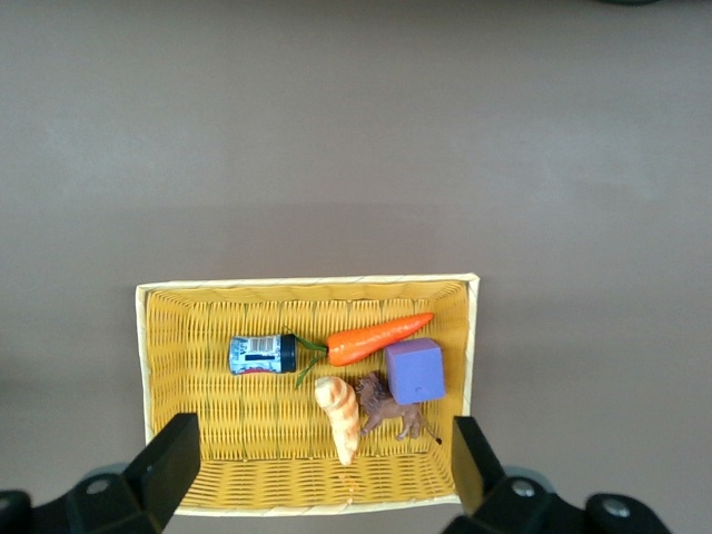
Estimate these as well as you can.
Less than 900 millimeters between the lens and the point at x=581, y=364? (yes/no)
Yes
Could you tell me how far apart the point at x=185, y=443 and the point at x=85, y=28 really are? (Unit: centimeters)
56.9 centimeters
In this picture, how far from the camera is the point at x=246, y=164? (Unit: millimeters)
532 millimeters
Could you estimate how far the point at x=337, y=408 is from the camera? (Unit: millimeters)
497 millimeters
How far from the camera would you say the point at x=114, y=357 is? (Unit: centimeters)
54.6 centimeters
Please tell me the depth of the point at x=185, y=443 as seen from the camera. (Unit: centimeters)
13.7 centimeters
